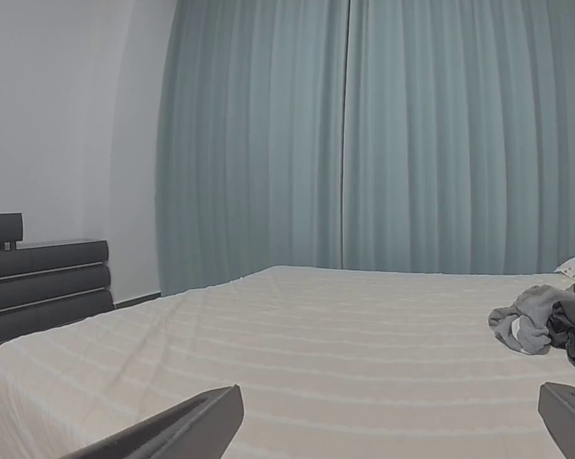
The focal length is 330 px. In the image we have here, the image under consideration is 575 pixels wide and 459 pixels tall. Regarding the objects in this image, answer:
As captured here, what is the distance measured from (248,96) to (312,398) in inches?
86.72

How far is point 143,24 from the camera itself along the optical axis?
2461 mm

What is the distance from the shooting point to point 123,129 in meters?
2.46

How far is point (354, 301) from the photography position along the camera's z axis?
106.8 centimetres

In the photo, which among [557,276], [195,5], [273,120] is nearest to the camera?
[557,276]

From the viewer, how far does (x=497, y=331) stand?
0.62m

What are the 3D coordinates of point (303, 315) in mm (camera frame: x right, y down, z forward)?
(41, 248, 942)

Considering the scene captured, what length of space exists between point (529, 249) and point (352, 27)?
5.958ft

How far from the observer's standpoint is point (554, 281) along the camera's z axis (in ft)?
3.52

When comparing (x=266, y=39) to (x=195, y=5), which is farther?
(x=195, y=5)

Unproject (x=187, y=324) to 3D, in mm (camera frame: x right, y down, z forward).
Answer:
(-281, 254, 902)

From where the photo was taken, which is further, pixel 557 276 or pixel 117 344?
pixel 557 276

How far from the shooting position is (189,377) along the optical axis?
598mm

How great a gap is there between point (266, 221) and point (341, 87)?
1006mm

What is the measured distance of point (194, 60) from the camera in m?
2.58

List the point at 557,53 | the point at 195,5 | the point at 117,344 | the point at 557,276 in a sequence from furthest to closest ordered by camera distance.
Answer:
the point at 195,5
the point at 557,53
the point at 557,276
the point at 117,344

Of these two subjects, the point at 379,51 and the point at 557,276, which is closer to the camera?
the point at 557,276

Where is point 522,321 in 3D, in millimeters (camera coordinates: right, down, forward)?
(500, 209, 569)

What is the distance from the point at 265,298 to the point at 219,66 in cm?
201.6

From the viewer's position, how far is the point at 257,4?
2.29 m

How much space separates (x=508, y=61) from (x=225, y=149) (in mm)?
1981

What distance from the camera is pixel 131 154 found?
2.56 meters

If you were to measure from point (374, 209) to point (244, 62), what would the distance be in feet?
4.84
